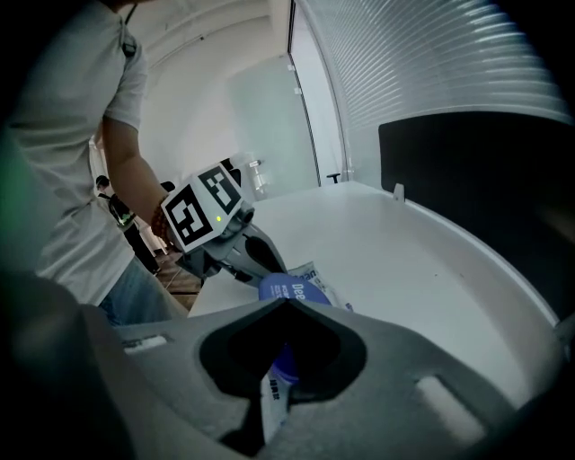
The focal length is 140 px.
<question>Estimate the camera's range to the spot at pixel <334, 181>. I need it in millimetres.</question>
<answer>I'd estimate 1474mm.</answer>
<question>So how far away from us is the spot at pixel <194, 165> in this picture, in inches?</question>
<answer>Somewhere near 62in.</answer>
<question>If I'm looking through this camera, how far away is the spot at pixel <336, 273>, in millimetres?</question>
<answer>Close to 204mm.</answer>
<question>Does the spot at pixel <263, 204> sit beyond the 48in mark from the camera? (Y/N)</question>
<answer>N</answer>
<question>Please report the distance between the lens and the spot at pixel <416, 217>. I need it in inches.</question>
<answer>Roughly 10in.</answer>
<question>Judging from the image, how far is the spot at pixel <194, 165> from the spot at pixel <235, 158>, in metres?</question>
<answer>roughly 0.69m</answer>
